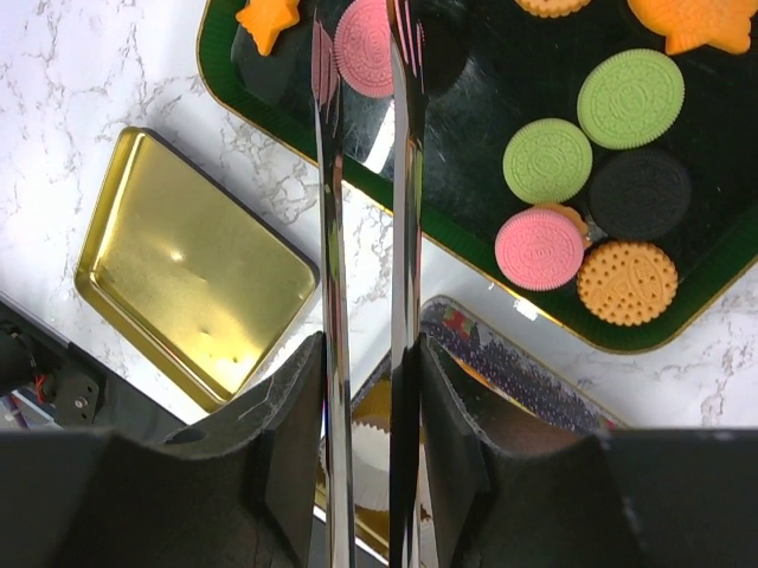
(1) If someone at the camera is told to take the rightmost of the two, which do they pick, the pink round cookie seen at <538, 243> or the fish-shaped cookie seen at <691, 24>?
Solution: the fish-shaped cookie
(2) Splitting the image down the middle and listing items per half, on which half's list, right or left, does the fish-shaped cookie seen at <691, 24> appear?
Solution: right
